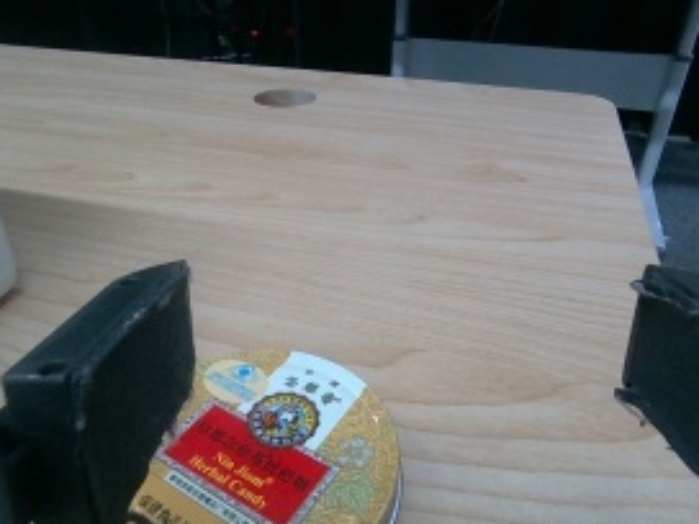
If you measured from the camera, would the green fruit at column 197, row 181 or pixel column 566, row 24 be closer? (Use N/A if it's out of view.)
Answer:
N/A
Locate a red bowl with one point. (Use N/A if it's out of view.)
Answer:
N/A
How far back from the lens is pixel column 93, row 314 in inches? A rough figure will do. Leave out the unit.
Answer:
3
